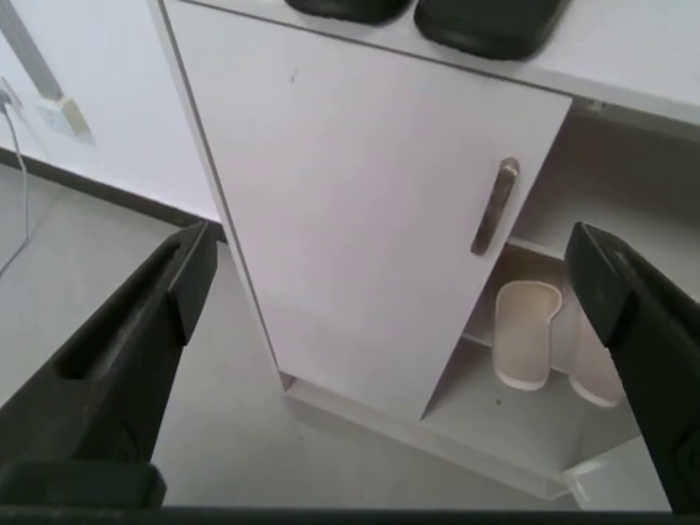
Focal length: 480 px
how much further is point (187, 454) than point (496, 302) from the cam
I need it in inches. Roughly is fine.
11 inches
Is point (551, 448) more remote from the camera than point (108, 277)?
no
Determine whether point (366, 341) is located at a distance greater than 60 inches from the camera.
no
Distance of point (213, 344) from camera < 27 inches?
no
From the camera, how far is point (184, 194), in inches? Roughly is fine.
43 inches
